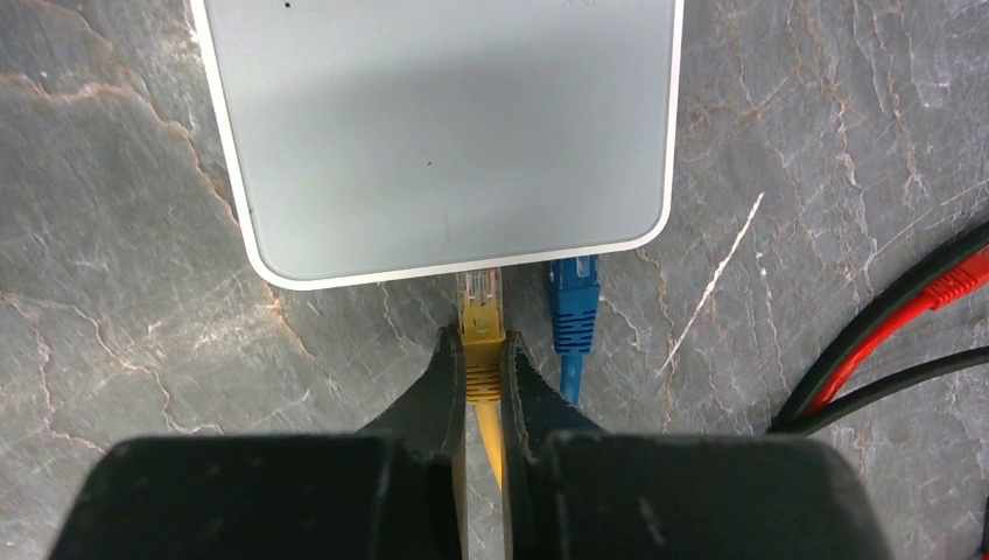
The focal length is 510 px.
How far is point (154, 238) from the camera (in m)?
0.125
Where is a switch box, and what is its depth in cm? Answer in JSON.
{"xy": [443, 128], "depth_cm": 10.8}
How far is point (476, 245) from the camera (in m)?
0.119
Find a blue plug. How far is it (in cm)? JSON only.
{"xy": [574, 306], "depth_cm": 14.5}
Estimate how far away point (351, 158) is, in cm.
10.6
